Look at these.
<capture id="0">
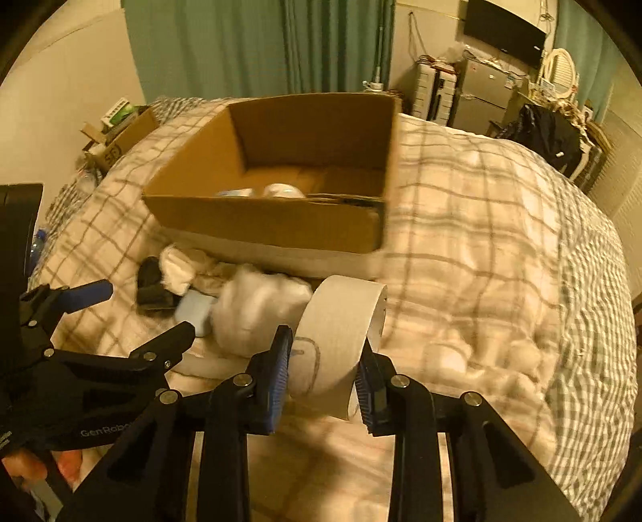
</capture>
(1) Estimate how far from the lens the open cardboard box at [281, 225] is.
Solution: Around 162 mm.
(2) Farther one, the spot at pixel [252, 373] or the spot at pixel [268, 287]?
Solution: The spot at pixel [268, 287], by depth.
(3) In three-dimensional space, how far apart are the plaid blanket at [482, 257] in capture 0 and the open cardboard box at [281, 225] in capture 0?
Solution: 198 mm
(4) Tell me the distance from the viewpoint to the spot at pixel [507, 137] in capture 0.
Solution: Roughly 859 mm.
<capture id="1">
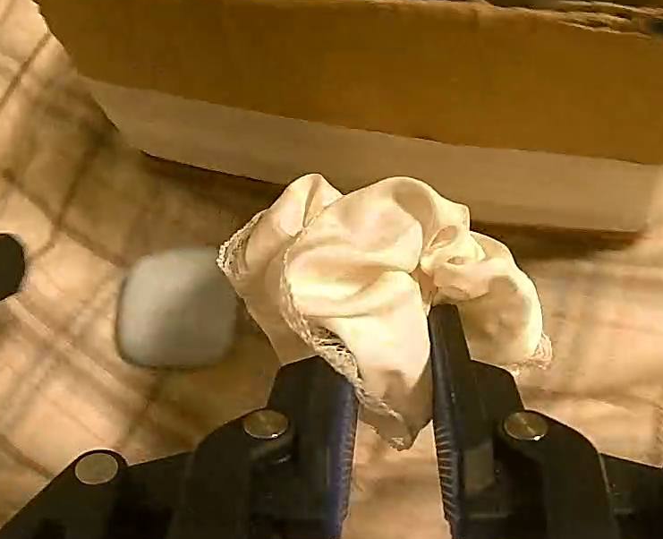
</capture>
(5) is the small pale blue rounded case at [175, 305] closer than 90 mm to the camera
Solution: No.
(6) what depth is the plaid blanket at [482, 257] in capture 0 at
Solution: It's 213 mm away.
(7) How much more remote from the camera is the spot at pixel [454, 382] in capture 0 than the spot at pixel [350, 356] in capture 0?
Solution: 50 mm behind.
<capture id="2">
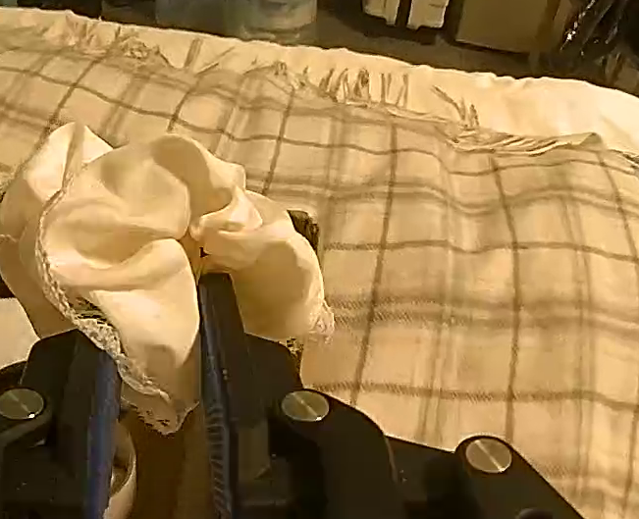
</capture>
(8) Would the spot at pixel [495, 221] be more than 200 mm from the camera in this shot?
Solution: Yes.
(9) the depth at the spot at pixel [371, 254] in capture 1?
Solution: Roughly 106 mm from the viewpoint.
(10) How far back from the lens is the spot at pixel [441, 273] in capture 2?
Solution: I'd estimate 377 mm.
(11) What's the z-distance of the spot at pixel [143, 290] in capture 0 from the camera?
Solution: Estimated at 205 mm.
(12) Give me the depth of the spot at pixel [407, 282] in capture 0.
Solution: About 214 mm from the camera.
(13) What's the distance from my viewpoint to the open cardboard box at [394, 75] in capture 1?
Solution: Somewhere near 129 mm.
